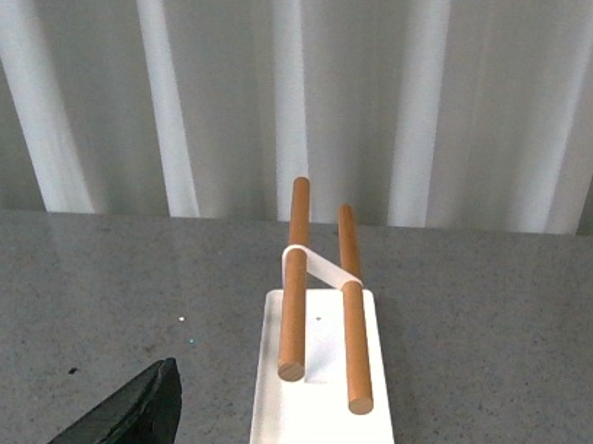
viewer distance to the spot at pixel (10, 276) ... 64.7 cm.
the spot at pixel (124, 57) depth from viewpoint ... 69.8 cm.
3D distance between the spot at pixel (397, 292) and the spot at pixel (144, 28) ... 38.2 cm.
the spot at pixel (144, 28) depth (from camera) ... 63.4 cm.
